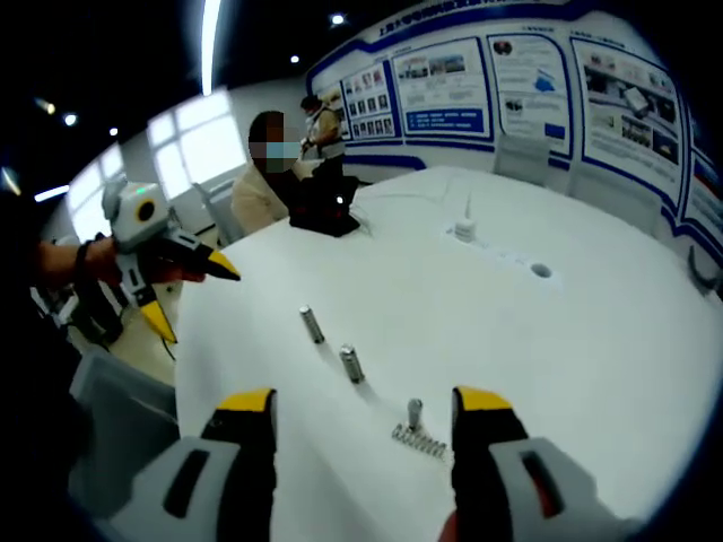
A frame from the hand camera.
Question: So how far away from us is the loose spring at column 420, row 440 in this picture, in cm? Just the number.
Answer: 17.8

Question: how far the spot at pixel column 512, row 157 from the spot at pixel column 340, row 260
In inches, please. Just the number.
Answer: 68.1

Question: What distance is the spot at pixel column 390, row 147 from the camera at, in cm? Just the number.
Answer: 273.7

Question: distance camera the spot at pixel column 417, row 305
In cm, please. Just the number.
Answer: 32.4

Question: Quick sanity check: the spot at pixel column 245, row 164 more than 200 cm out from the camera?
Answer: Yes.

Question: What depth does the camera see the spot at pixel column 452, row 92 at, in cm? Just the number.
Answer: 161.0

